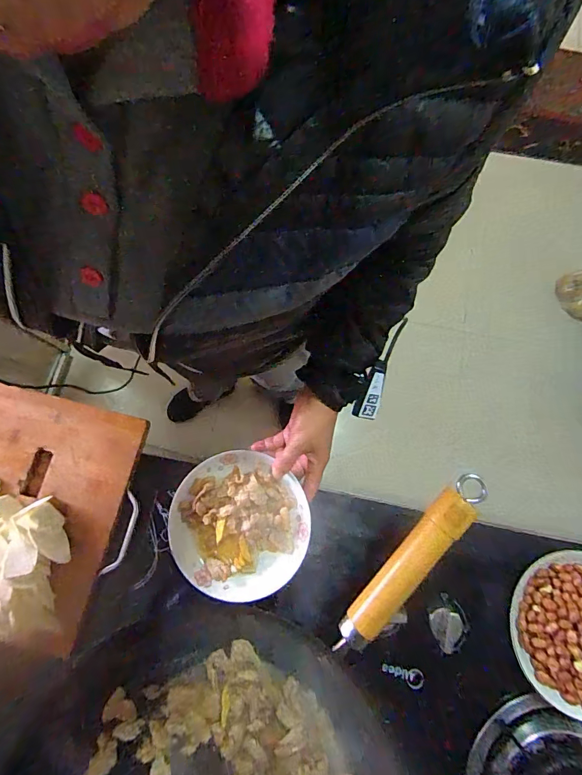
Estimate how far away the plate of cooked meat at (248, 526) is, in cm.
50.4
